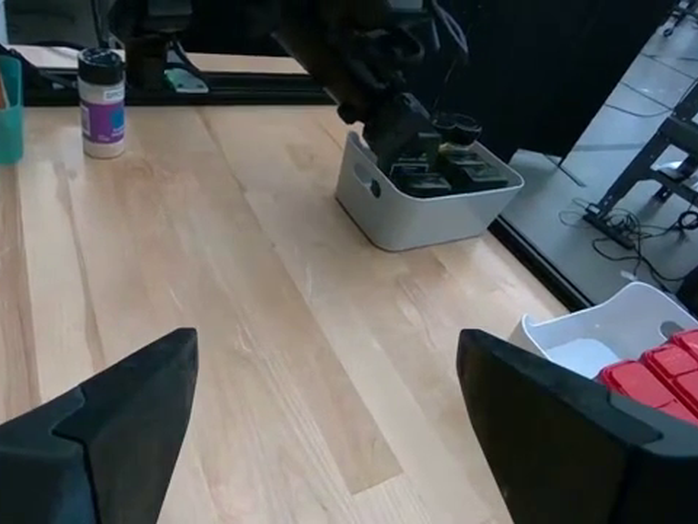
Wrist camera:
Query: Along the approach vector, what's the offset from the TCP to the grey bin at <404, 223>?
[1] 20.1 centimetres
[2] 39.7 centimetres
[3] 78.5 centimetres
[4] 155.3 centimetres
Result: 2
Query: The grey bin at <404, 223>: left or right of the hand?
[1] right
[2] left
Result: 1
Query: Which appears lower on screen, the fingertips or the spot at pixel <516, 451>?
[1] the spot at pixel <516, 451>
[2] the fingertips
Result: 1
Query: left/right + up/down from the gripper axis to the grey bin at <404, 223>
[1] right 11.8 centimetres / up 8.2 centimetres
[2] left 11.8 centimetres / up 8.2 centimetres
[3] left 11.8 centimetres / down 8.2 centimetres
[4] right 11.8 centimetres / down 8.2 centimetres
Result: 4
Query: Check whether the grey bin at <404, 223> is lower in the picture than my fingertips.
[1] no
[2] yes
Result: 1
